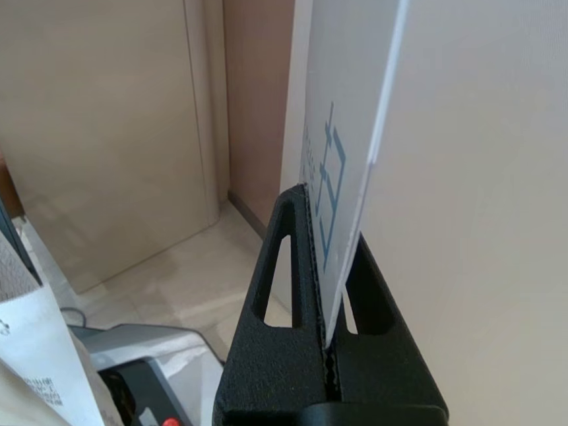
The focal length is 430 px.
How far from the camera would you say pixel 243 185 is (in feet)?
3.620

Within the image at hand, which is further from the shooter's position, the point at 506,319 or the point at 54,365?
the point at 506,319

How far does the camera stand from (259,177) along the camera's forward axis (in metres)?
1.015

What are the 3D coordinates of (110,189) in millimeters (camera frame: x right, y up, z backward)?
(-369, 49, -875)

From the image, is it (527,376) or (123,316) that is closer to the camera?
(527,376)

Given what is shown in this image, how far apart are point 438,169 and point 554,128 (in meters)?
0.123

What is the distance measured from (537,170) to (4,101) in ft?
2.349

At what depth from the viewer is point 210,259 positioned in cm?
107.9

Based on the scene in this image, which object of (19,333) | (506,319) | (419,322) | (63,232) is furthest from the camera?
(63,232)

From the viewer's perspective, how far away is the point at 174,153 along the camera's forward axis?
3.065 ft

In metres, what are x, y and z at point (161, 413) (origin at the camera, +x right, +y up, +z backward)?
(-0.190, -0.308, -0.631)

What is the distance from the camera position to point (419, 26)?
39.5cm

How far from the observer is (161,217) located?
1.028 m

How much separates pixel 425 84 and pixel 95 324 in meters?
0.885

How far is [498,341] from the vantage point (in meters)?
0.522

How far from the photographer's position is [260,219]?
3.689ft

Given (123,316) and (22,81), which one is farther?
(123,316)

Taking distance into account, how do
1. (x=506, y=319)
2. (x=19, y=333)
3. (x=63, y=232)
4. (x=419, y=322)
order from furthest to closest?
(x=63, y=232), (x=419, y=322), (x=506, y=319), (x=19, y=333)

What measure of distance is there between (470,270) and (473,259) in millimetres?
20

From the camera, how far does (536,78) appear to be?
0.342 metres

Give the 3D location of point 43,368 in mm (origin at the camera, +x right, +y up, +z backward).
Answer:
(-137, -88, -229)

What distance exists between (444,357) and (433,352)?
0.020 meters

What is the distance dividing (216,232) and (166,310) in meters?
0.249
